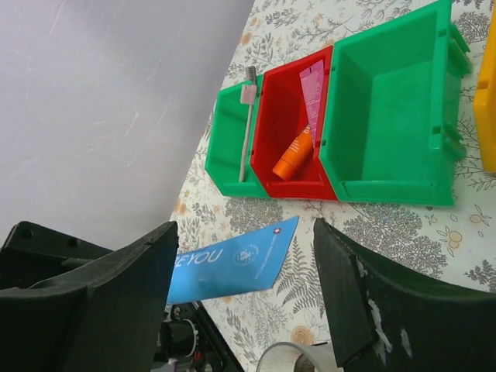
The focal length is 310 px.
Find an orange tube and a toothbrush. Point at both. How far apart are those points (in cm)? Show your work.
Orange tube: pixel (300, 149), depth ≈ 42.0 cm
Toothbrush: pixel (249, 91), depth ≈ 44.8 cm
Gap in the image plane ≈ 11.4 cm
Depth gap = 44.8 - 42.0 = 2.8 cm
Straight-line distance = sqrt(gap in the image plane^2 + depth gap^2) = sqrt(11.4^2 + 2.8^2) = 11.7 cm
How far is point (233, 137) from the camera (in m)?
0.55
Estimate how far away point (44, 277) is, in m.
0.23
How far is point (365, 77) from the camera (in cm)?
37.8
